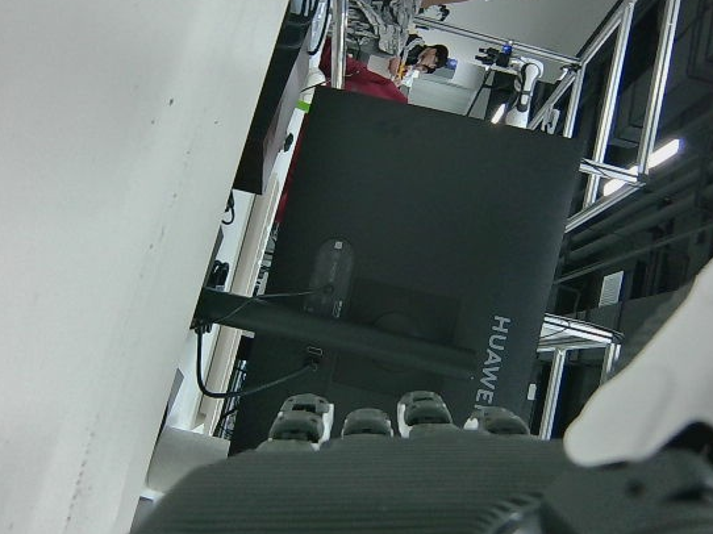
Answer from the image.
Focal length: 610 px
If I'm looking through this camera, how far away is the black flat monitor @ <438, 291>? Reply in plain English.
Looks like 26.5in.

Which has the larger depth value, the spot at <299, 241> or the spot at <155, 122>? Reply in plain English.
the spot at <299, 241>

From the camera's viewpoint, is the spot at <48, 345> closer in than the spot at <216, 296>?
yes

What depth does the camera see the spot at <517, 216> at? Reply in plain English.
26.4in or so.

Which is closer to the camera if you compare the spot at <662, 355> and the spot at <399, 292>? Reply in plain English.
That would be the spot at <662, 355>.

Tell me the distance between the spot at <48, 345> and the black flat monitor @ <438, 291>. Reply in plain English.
Estimated: 17.4in.

